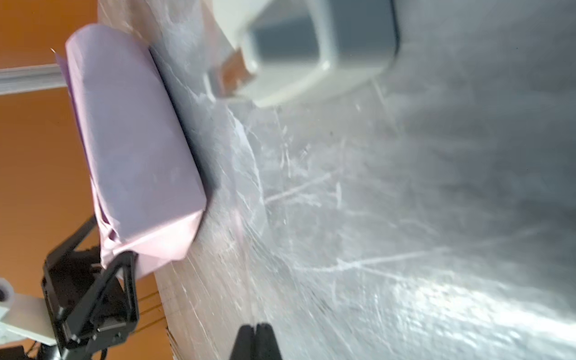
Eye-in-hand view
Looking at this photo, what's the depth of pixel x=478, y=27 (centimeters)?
About 7.7 cm.
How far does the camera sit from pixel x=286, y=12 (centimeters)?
About 8.6 cm.
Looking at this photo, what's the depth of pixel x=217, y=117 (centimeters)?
About 21.2 cm.
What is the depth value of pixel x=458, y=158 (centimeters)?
About 8.9 cm.
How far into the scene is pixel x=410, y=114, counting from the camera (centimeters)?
About 9.6 cm.
